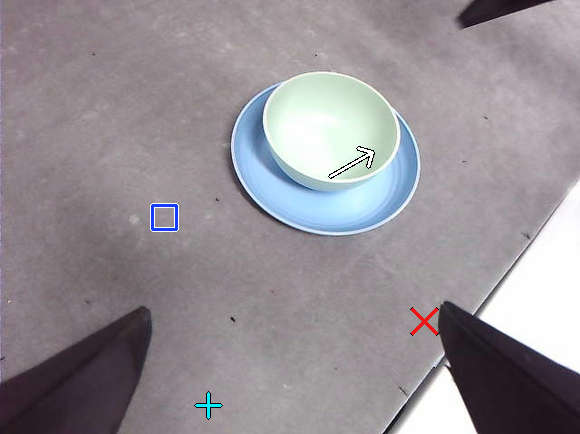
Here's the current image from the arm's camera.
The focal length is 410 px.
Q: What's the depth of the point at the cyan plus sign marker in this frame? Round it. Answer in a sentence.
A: The depth is 0.33 m.
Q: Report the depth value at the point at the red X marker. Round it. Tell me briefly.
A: Close to 0.39 m.
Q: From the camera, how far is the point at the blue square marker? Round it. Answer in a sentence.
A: It's 0.40 m away.
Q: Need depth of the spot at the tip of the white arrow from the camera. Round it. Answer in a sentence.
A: The depth is 0.43 m.
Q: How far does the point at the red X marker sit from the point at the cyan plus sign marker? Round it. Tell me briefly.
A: About 0.21 m, straight-line.
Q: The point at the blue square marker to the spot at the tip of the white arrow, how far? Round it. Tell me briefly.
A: Straight line: 0.22 m.
